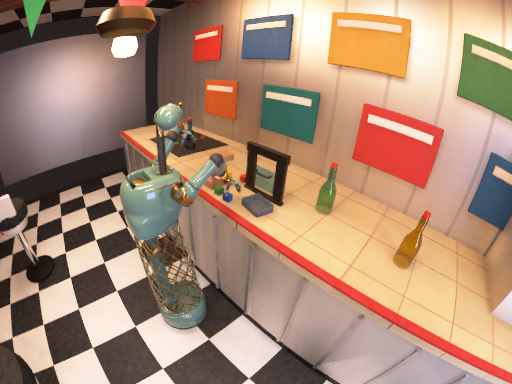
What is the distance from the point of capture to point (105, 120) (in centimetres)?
445.7

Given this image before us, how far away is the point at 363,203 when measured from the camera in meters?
1.545

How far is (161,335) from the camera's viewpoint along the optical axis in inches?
56.50

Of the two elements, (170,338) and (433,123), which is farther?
(170,338)

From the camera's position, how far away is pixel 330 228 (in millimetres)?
1259

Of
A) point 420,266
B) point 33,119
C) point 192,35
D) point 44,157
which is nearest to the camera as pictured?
point 420,266

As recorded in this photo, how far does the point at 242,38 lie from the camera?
6.563ft

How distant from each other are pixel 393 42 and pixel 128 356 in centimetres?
298.4

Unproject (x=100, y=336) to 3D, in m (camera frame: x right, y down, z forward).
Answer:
(-1.291, 1.200, 1.268)

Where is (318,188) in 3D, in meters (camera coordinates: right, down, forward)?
(0.485, -0.027, 1.693)

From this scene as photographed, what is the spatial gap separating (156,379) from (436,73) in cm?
285.3

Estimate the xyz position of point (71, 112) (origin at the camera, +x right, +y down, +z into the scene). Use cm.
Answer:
(-426.2, -183.6, 371.1)

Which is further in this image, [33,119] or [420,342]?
[33,119]

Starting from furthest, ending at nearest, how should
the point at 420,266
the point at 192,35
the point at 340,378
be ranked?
the point at 192,35 → the point at 340,378 → the point at 420,266

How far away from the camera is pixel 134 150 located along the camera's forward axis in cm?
246.8

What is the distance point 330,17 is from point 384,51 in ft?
1.775

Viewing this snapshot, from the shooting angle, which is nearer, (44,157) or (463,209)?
(463,209)

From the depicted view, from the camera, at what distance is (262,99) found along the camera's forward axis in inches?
81.15

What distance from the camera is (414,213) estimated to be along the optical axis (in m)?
1.404

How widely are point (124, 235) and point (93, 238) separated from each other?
441 mm

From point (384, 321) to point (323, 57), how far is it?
1.816 m

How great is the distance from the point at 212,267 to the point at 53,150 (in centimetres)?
504.8

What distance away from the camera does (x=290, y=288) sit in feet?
3.761
